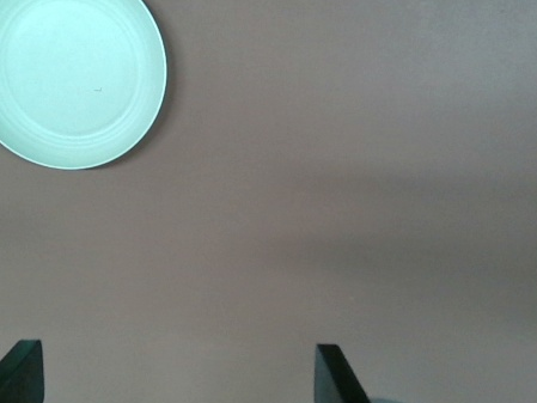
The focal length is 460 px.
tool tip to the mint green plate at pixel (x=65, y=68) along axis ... 383 millimetres.
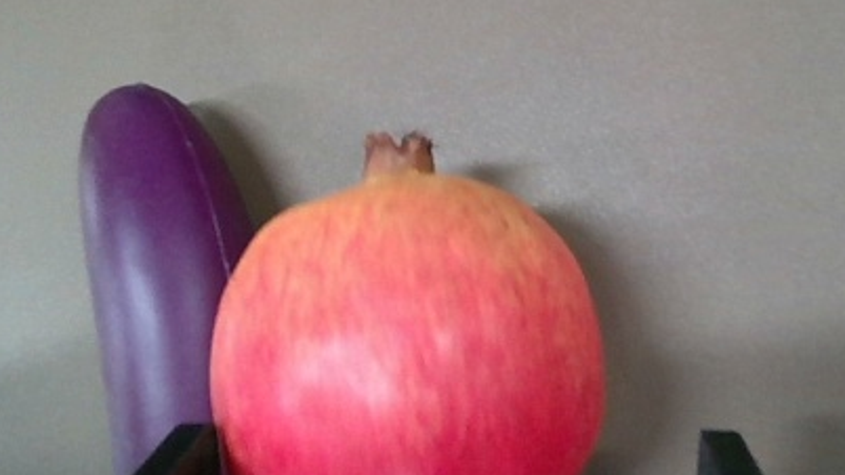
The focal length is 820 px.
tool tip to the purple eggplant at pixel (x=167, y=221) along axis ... 34 millimetres.
